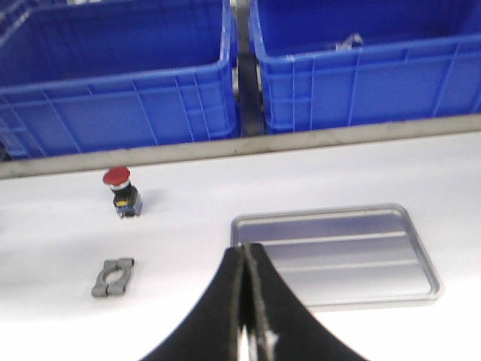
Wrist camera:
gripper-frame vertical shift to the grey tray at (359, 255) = down: 18 centimeters
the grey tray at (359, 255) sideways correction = right: 14 centimeters
